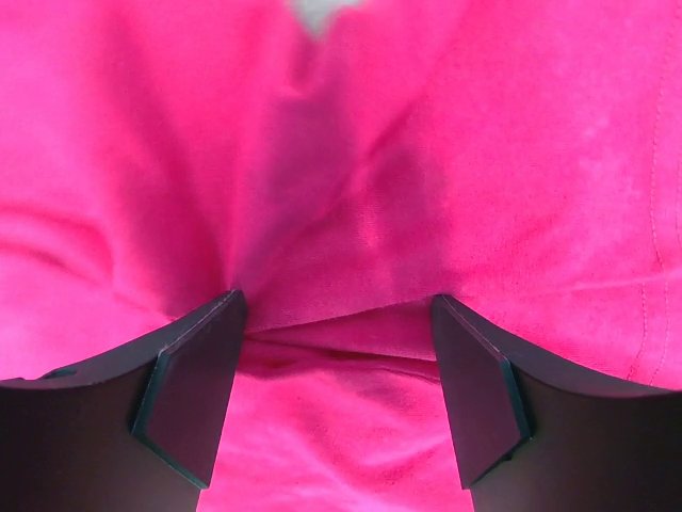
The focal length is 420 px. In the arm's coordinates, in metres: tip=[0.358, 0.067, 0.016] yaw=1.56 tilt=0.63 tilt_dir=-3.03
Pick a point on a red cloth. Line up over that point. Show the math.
Red cloth: pixel (480, 152)
Spot straight below the gripper: (334, 305)
Offset right in the picture ≈ 0.045 m
Offset up in the picture ≈ 0.054 m
Picture right, in the arm's axes = (cos(yaw), sin(yaw)) = (cos(1.56), sin(1.56)) = (0.011, 1.000)
Picture up, in the arm's axes = (-sin(yaw), cos(yaw)) = (-1.000, 0.011)
Move = offset right * picture right + offset up * picture up = 0.045 * (0.011, 1.000) + 0.054 * (-1.000, 0.011) = (-0.054, 0.046) m
Target = tip + move = (0.358, 0.067) + (-0.054, 0.046) = (0.304, 0.113) m
Distance to move = sqrt((-0.054)^2 + 0.046^2) = 0.071 m
Lined up before moving (within 0.02 m)? 0.071 >= 0.02, so no
